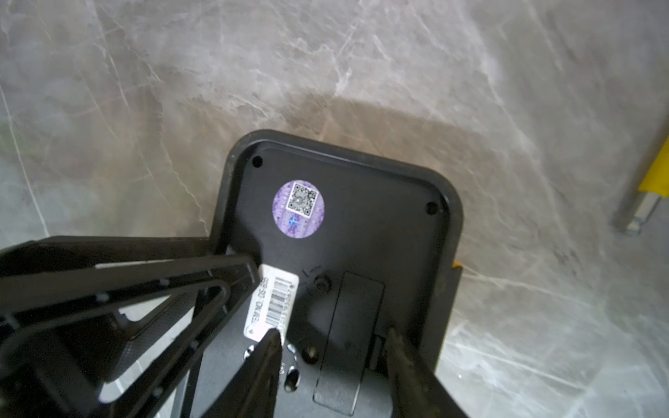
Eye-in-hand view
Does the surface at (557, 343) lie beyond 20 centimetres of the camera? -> no
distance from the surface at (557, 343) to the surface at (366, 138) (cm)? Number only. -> 14.0
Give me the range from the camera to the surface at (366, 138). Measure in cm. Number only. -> 13.2
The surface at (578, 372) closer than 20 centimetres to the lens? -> yes
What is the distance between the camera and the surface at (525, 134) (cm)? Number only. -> 12.1
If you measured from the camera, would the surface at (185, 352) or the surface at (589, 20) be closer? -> surface at (185, 352)
